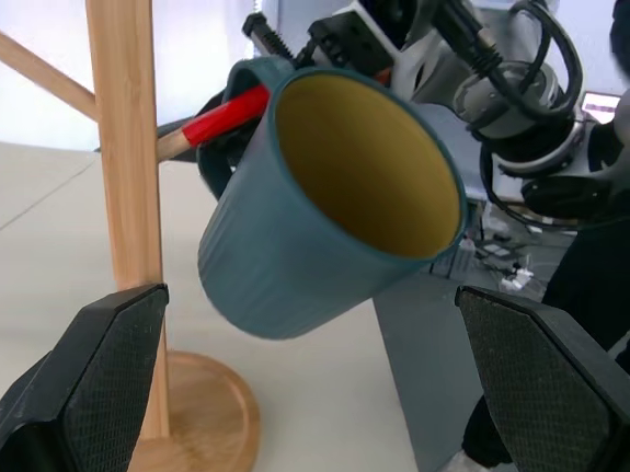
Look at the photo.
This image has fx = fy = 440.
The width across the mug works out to 8.8 cm.
